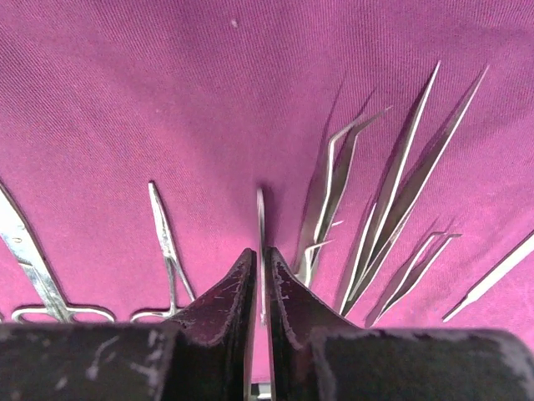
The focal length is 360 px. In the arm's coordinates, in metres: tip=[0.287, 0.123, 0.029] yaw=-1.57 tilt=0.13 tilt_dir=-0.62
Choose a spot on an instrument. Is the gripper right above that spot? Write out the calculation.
Instrument: pixel (8, 221)
Spot straight below the gripper: (259, 230)
Gap right in the picture ≈ -0.101 m
Gap up in the picture ≈ 0.013 m
Picture right, in the arm's axes = (cos(yaw), sin(yaw)) = (cos(-1.57), sin(-1.57)) = (0.001, -1.000)
Picture up, in the arm's axes = (-sin(yaw), cos(yaw)) = (1.000, 0.001)
Move = gap right * picture right + gap up * picture up = -0.101 * (0.001, -1.000) + 0.013 * (1.000, 0.001) = (0.013, 0.101) m
New position = tip + move = (0.287, 0.123) + (0.013, 0.101) = (0.300, 0.224) m
Distance to move = sqrt(0.013^2 + 0.101^2) = 0.102 m
Lined up (within 0.02 m)? 0.102 >= 0.02, so no
